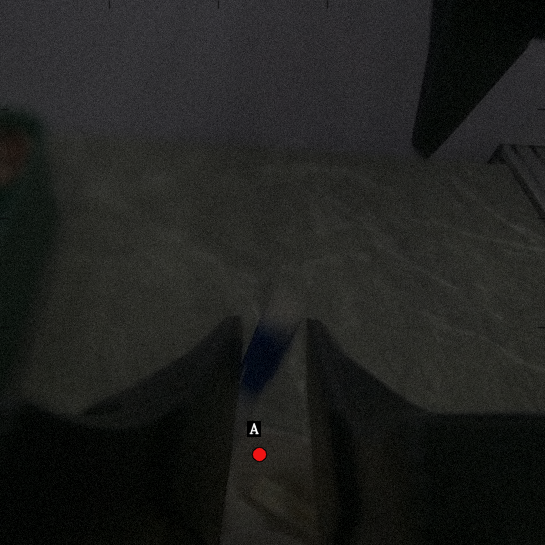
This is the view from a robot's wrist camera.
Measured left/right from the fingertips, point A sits 0.3 inches left.
